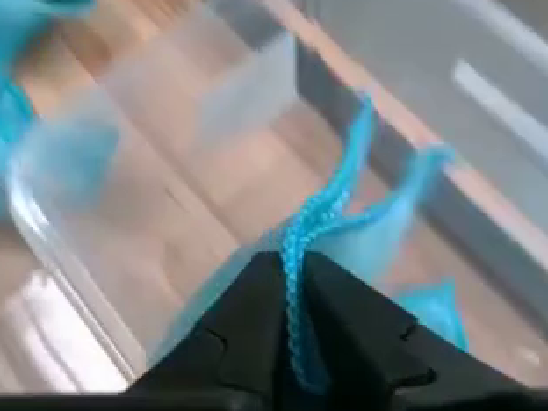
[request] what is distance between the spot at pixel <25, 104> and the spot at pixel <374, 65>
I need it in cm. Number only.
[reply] 23.4
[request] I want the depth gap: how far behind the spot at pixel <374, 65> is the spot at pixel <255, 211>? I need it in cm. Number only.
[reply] 7.2
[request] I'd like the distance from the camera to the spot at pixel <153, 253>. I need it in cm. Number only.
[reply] 34.1
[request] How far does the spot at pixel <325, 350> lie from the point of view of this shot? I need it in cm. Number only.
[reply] 8.6
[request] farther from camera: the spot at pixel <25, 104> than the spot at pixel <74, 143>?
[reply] Yes.
